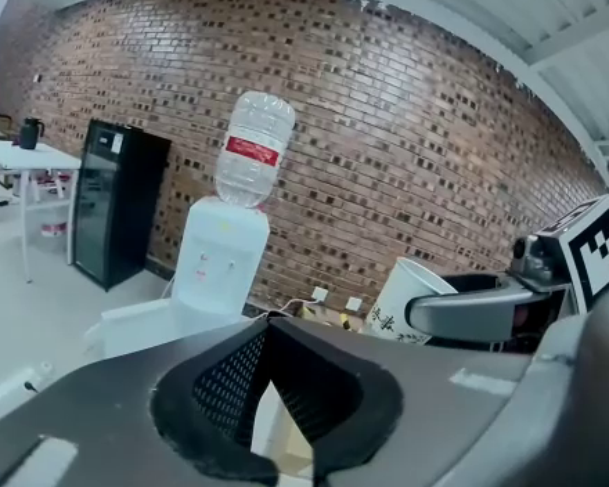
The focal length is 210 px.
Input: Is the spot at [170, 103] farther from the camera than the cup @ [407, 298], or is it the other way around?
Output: the spot at [170, 103]
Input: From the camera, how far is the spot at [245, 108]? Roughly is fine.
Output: 60cm
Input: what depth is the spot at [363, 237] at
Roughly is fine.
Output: 130cm
